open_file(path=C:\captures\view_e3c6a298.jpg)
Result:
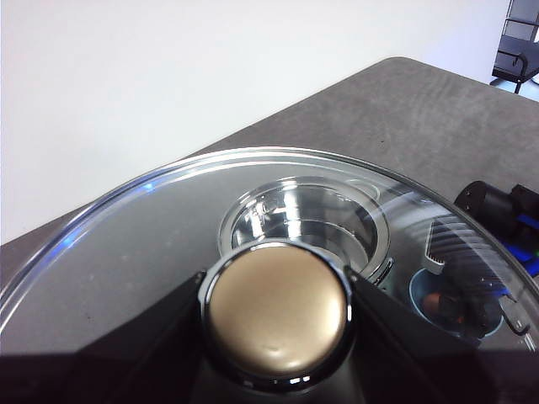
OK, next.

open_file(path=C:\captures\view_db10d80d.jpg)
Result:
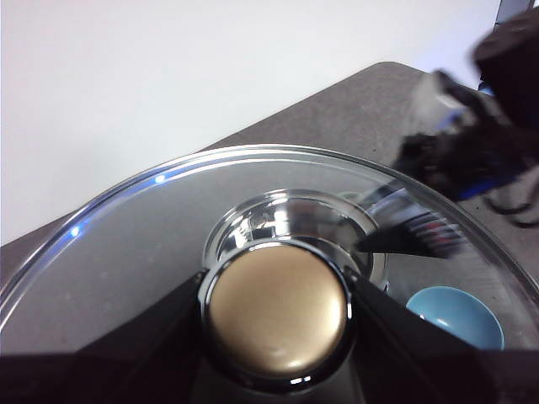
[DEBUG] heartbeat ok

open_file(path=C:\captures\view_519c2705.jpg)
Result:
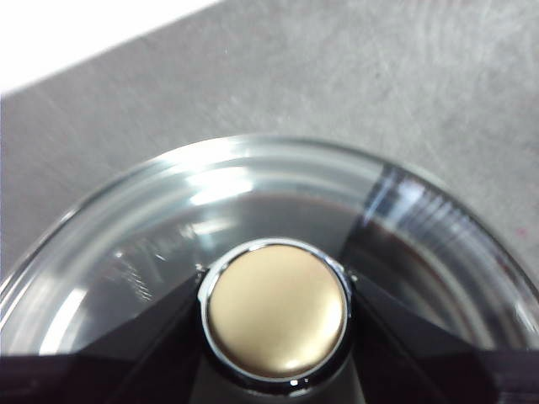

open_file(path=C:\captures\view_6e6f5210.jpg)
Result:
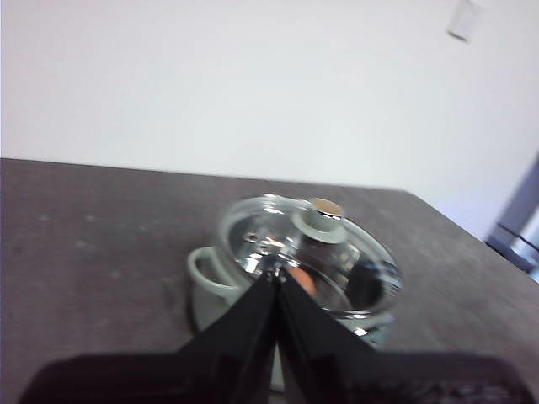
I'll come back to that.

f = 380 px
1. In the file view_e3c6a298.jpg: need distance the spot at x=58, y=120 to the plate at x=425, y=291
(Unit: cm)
About 73.0 cm
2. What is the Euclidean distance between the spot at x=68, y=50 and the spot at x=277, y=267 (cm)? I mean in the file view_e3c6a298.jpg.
About 71.1 cm
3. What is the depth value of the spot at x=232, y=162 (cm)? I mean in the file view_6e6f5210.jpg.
About 91.6 cm
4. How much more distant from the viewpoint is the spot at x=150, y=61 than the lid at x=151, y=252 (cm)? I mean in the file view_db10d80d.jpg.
About 52.2 cm
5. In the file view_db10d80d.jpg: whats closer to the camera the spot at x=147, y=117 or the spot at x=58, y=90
The spot at x=58, y=90
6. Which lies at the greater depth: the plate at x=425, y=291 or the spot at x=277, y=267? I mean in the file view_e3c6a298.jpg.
The plate at x=425, y=291
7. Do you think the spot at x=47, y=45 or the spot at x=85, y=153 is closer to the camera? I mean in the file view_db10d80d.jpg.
The spot at x=47, y=45
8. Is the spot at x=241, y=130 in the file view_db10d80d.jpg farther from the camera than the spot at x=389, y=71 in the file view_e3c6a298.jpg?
No
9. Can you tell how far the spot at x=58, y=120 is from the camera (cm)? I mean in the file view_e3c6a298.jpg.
About 70.5 cm
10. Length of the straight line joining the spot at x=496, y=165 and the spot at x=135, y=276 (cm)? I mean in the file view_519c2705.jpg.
About 39.8 cm
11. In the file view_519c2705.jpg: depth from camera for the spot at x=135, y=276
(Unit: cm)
About 17.1 cm
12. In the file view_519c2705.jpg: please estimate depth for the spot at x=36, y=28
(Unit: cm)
About 44.5 cm
